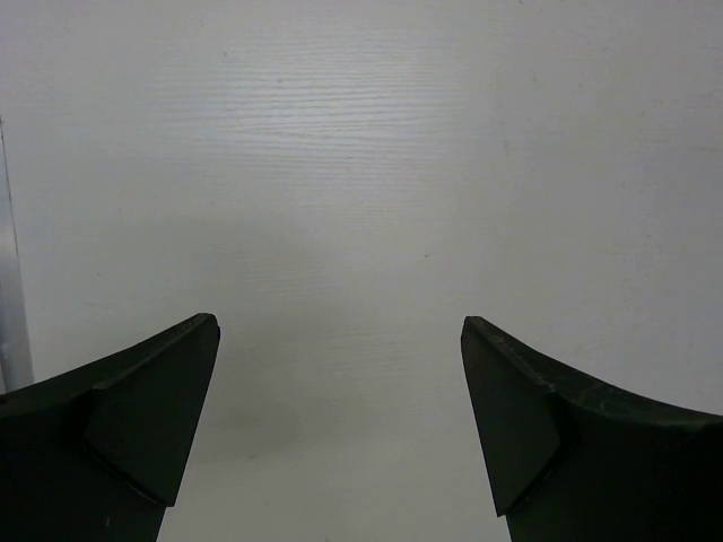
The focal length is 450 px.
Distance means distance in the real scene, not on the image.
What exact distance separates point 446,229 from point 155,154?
0.229 metres

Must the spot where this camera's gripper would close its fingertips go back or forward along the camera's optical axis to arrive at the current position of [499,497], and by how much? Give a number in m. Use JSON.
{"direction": "back", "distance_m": 0.038}

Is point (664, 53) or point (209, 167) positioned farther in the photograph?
point (664, 53)

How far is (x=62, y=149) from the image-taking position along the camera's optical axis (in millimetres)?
304

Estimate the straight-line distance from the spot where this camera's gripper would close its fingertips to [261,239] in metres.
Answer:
0.203

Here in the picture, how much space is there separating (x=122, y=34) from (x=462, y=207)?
278mm

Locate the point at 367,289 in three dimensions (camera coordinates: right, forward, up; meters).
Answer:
(0.012, 0.358, -0.012)

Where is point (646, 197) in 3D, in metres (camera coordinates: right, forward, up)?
(0.264, 0.395, 0.070)

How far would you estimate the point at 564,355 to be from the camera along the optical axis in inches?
15.82

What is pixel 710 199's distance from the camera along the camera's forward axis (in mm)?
408

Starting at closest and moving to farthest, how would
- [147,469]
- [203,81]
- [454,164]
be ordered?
[147,469], [203,81], [454,164]

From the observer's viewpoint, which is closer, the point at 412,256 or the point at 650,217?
the point at 412,256

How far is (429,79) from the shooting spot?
1.129 ft

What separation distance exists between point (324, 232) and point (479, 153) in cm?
14.2

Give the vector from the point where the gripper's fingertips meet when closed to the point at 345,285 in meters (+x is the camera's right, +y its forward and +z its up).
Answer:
(-0.001, 0.205, 0.009)

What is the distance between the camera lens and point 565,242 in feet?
1.266

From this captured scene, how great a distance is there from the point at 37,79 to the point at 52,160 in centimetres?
5.3

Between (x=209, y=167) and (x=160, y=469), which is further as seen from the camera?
(x=209, y=167)

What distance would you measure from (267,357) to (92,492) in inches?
10.68

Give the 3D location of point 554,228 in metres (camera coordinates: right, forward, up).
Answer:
(0.174, 0.382, 0.040)

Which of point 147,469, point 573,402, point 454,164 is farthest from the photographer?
point 454,164

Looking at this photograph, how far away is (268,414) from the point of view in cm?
35.8

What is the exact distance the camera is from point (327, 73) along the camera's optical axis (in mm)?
329

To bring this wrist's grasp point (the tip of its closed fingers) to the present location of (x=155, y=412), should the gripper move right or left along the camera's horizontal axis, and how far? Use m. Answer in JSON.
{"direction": "left", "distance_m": 0.042}

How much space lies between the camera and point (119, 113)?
307mm

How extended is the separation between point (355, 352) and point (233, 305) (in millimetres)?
105

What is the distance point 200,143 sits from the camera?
1.049 feet
